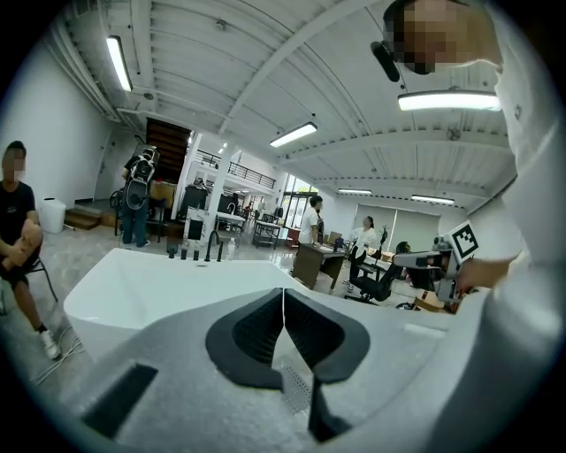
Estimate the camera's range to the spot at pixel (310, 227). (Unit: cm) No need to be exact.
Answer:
232 cm
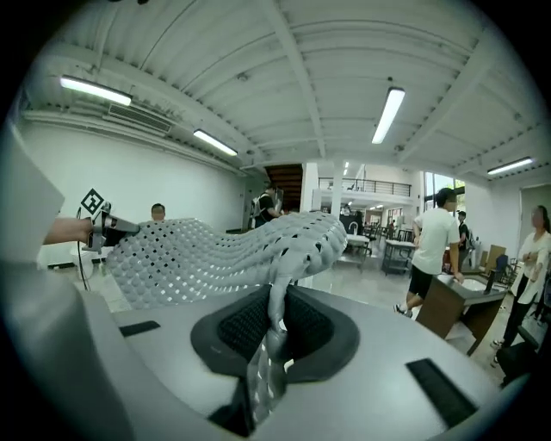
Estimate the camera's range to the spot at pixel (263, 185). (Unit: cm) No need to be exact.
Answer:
509 cm
